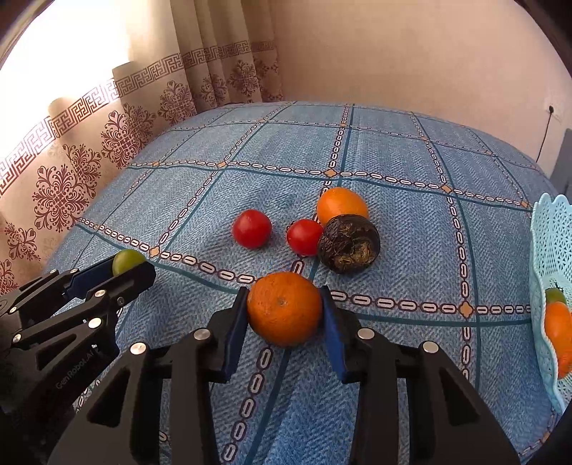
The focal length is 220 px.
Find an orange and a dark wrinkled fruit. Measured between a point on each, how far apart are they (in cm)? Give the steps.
Orange: at (282, 302), depth ~ 9.9 cm
Dark wrinkled fruit: at (348, 246), depth ~ 12.4 cm
Offset in the image plane ~ 4.5 cm
Depth offset = 12.4 - 9.9 = 2.5 cm
Distance = sqrt(offset in the image plane**2 + depth offset**2) = sqrt(4.5**2 + 2.5**2) = 5.1 cm
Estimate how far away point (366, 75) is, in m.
0.753
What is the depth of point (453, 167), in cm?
20.1
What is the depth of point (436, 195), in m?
0.176
